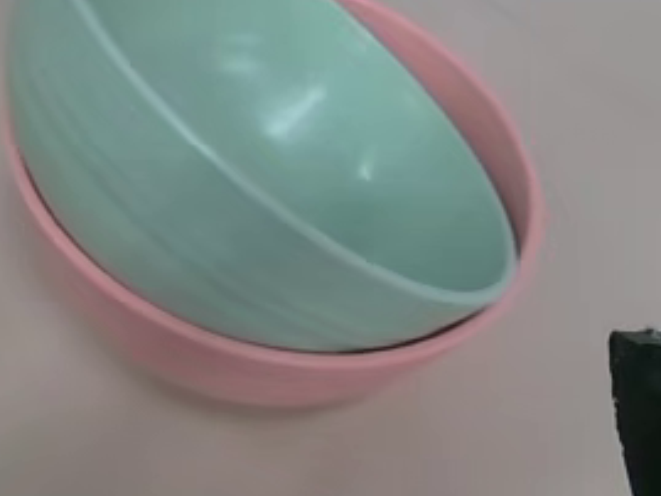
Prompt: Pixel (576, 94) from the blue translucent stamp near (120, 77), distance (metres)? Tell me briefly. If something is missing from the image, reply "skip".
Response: skip

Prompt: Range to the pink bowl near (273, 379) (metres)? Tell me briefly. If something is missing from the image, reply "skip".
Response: The pink bowl near (273, 379) has a depth from the camera of 0.204 m.

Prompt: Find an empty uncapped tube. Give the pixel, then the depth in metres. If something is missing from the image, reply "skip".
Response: skip

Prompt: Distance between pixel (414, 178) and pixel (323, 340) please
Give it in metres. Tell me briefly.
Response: A string stretched from pixel (414, 178) to pixel (323, 340) would measure 0.080 m.

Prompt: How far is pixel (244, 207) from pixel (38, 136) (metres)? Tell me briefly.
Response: The vector from pixel (244, 207) to pixel (38, 136) has a length of 0.050 m.

